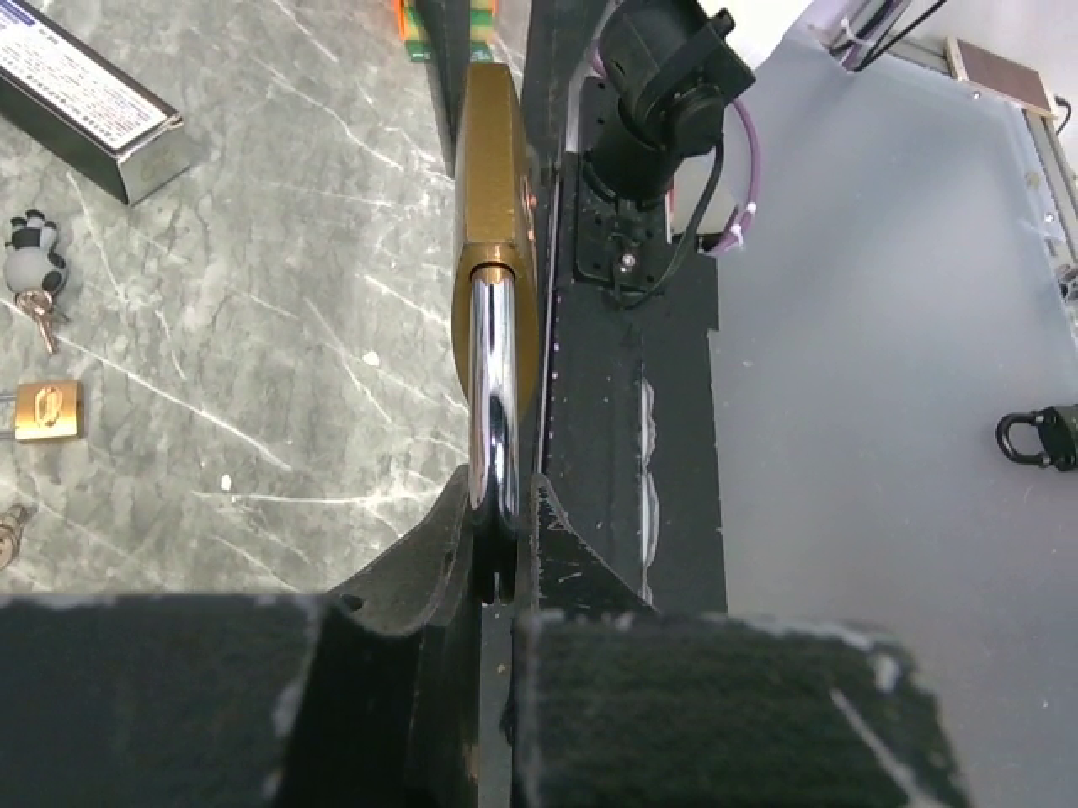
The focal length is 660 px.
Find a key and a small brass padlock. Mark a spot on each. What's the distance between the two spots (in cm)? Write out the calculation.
Key: at (36, 302), depth ~ 33.7 cm
Small brass padlock: at (46, 404), depth ~ 32.3 cm
Offset across the image ~ 5.6 cm
Depth offset = 33.7 - 32.3 = 1.4 cm
Total distance = sqrt(offset across the image**2 + depth offset**2) = sqrt(5.6**2 + 1.4**2) = 5.8 cm
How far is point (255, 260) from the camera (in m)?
0.398
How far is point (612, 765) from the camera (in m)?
0.029
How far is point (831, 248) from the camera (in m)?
0.549
